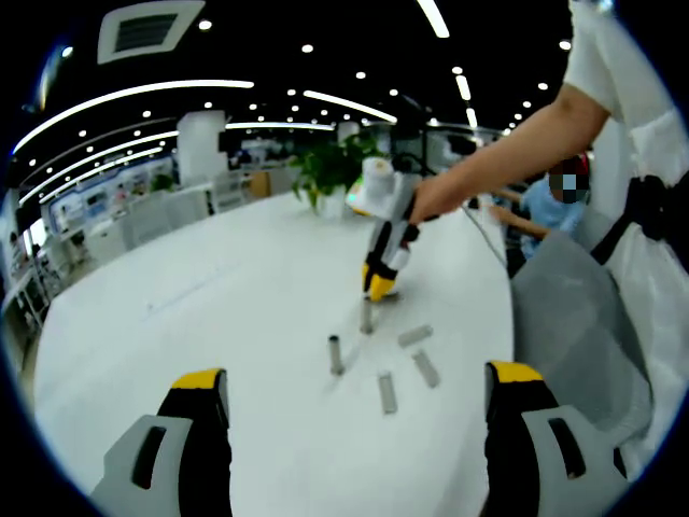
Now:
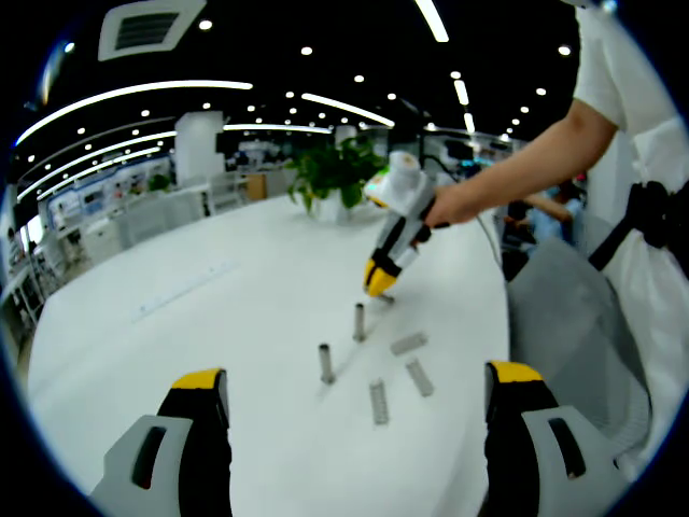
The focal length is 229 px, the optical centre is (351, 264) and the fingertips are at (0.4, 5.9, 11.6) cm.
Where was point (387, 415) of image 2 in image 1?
[395, 405]
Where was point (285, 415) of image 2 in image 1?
[294, 407]
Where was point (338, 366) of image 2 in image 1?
[347, 358]
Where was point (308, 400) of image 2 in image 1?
[316, 391]
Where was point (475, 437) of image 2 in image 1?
[477, 433]
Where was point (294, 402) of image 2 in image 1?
[303, 394]
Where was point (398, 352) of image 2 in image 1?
[405, 344]
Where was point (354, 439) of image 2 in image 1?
[361, 431]
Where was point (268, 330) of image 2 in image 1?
[275, 325]
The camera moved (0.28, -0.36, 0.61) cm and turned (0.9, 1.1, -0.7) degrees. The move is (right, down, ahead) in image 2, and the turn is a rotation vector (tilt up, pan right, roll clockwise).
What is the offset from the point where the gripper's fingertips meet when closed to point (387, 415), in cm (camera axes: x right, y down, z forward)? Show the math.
Match in image 1: (395, 405)
Lens distortion: too large to triangulate
Depth by eye ≈ 19.7 cm
Right of the camera ≈ 3.7 cm
Down from the camera ≈ 15.6 cm
Offset = (right, down, depth) - fingertips = (3.7, 15.6, 19.7) - (0.4, 5.9, 11.6) = (3.3, 9.7, 8.1) cm
Between the fingers? no
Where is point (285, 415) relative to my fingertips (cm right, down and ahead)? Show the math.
Match in image 1: (294, 407)
Lens distortion: too large to triangulate
Depth by eye ≈ 19.3 cm
Right of the camera ≈ -6.9 cm
Down from the camera ≈ 15.7 cm
Offset = (right, down, depth) - fingertips = (-6.9, 15.7, 19.3) - (0.4, 5.9, 11.6) = (-7.3, 9.8, 7.7) cm
Between the fingers? no
